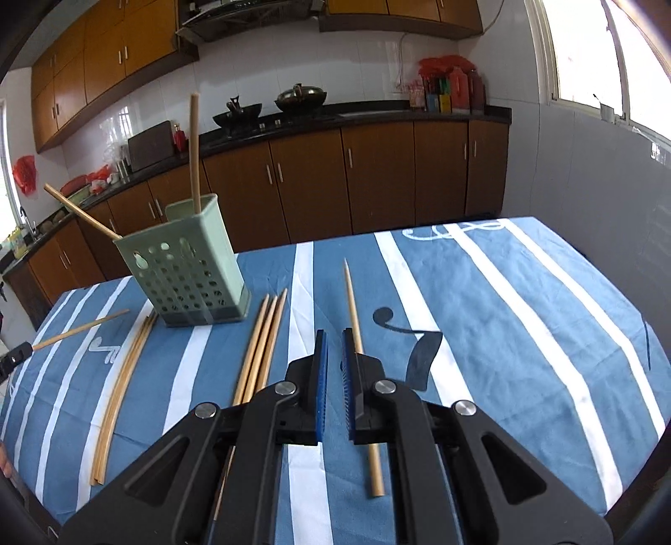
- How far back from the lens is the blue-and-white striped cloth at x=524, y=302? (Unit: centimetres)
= 26.3
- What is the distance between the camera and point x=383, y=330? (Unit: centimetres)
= 26.8
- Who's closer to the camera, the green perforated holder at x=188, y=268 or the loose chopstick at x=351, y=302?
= green perforated holder
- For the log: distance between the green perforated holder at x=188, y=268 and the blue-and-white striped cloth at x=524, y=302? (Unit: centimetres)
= 40.1
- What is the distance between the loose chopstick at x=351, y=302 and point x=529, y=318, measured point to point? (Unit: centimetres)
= 22.1
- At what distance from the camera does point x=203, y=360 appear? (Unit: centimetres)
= 25.4
